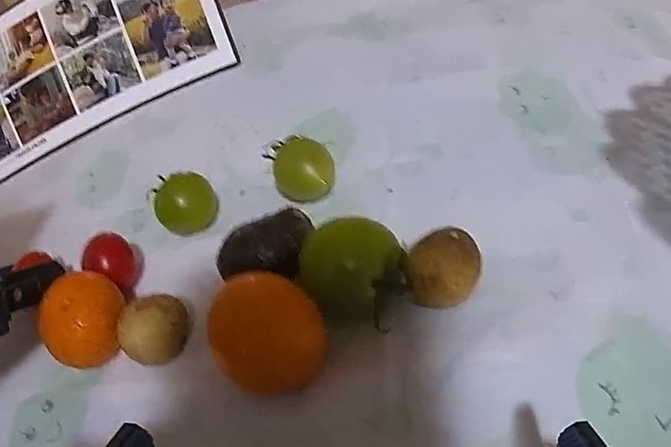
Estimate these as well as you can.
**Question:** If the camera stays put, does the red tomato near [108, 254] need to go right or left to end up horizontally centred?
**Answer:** Right

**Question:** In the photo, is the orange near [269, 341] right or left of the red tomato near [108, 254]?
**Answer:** Right

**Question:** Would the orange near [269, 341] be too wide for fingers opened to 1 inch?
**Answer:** Yes

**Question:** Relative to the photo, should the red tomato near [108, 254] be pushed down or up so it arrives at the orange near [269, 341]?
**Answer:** Down

